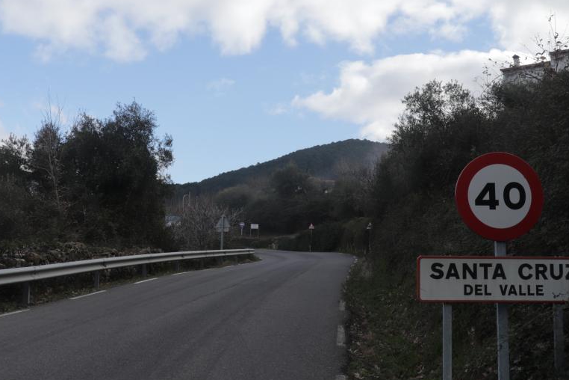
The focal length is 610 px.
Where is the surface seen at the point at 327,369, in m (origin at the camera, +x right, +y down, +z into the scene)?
(0.49, 2.06, 7.02)

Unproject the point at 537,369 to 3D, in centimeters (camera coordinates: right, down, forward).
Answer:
(224, 159, 547)

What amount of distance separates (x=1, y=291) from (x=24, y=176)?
16.7 m

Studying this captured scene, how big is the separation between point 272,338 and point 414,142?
12.4m

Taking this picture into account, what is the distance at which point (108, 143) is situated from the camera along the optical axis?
27.9 meters

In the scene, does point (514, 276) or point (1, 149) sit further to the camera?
point (1, 149)

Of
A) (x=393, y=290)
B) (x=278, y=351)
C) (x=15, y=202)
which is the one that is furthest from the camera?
(x=15, y=202)

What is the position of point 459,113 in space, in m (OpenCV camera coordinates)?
(5.24, -2.29, 18.31)

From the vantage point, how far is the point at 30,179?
27.2m

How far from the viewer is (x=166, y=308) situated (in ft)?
36.1

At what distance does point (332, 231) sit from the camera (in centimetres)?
6654

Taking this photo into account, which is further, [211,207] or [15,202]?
[211,207]

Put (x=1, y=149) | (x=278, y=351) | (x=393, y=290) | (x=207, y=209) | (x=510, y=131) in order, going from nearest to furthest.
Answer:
(x=278, y=351)
(x=510, y=131)
(x=393, y=290)
(x=1, y=149)
(x=207, y=209)

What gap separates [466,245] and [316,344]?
2793mm

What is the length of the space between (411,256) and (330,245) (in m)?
51.8

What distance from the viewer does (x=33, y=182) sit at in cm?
2718

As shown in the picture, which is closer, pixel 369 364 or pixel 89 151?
pixel 369 364

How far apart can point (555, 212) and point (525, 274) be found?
2828mm

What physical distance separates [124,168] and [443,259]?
78.1 ft

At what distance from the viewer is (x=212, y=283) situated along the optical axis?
16.4 m

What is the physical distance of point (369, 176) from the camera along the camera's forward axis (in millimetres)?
58182

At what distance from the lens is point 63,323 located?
9156 millimetres

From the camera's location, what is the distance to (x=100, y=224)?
2603cm
